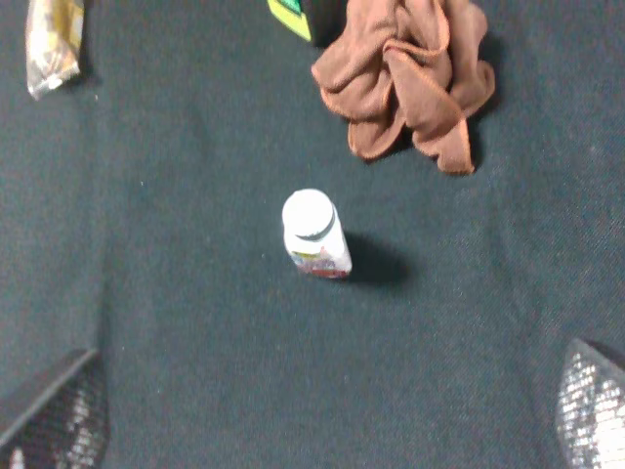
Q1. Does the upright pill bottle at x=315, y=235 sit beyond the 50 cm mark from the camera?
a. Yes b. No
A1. b

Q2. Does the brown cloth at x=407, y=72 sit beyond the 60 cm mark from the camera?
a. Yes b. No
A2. b

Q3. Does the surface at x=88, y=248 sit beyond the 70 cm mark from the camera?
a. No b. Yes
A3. a

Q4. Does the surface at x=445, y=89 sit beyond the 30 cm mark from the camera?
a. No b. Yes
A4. b

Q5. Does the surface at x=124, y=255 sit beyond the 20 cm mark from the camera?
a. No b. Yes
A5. b

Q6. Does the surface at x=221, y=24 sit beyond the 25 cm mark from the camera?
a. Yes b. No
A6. a

